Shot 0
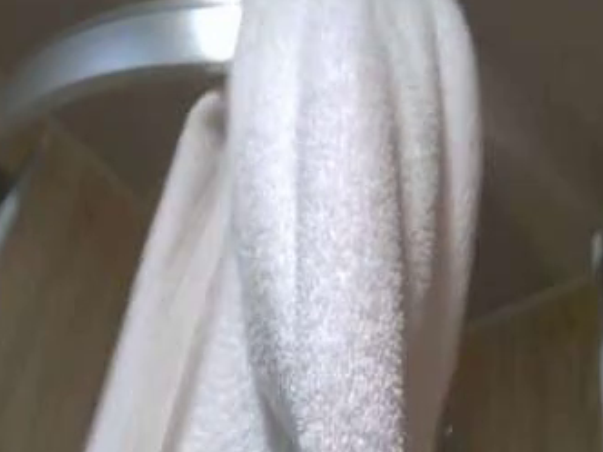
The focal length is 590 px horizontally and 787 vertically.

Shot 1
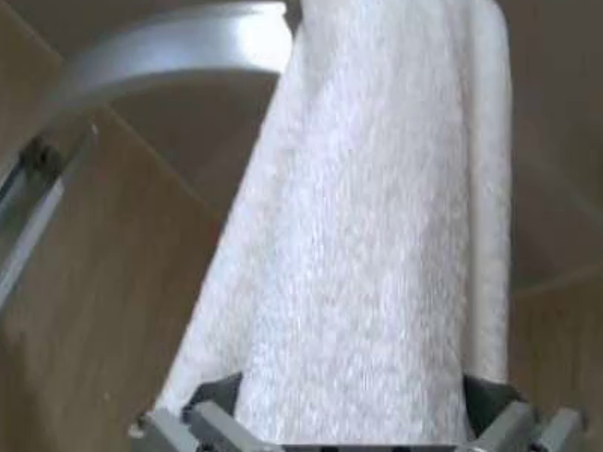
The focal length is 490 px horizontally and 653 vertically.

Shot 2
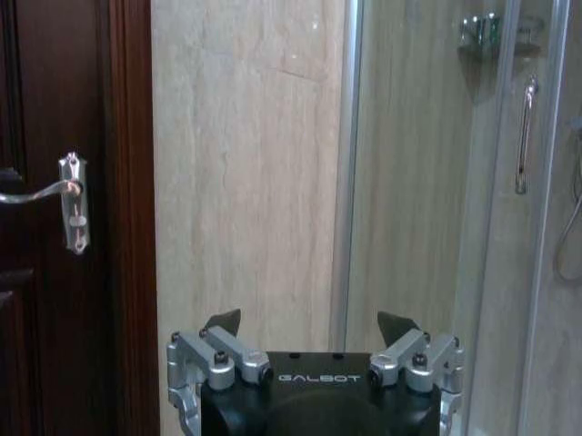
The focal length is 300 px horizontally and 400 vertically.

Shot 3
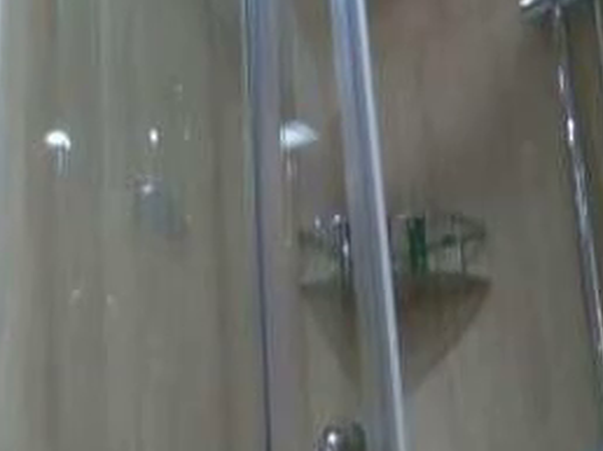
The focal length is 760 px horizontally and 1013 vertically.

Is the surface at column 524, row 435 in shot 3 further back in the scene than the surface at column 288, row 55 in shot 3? yes
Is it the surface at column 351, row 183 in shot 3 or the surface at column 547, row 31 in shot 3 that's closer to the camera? surface at column 351, row 183 in shot 3
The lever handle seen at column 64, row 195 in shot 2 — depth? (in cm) 54.3
